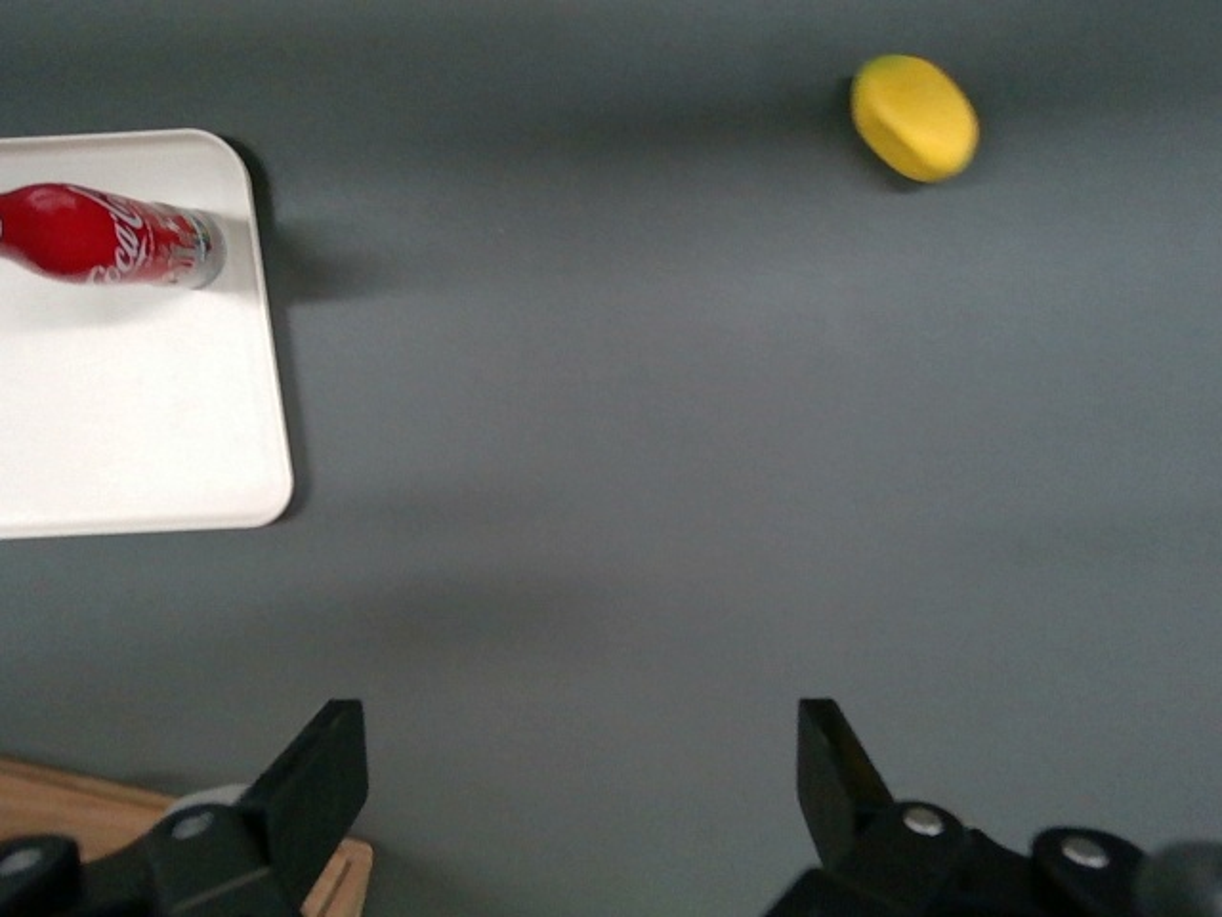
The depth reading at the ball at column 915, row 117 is 43.1 cm.
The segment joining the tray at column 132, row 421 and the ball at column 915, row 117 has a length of 55.5 cm.
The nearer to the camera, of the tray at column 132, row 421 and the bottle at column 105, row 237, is the bottle.
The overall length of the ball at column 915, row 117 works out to 9.0 cm.
